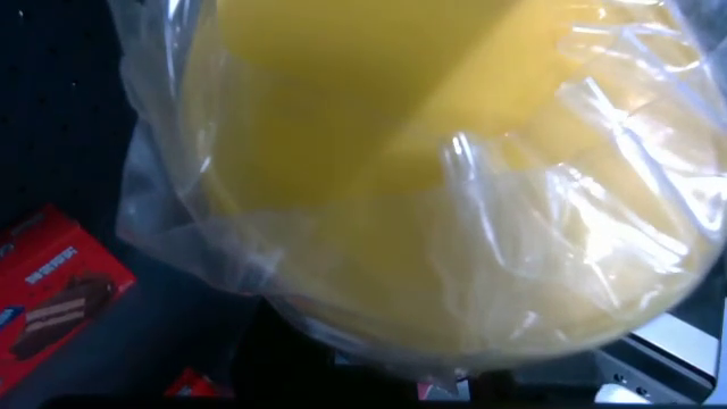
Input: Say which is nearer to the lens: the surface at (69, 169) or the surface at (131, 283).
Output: I'd say the surface at (69, 169).
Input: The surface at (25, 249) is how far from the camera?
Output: Estimated at 25.8 cm.
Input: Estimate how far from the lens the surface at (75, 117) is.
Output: Approximately 27.6 cm.
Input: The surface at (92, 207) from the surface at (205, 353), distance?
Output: 16.1 cm or so.
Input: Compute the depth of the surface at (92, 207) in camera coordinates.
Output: About 32.1 cm from the camera.
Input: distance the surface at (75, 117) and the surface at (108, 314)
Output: They're about 17.3 cm apart.
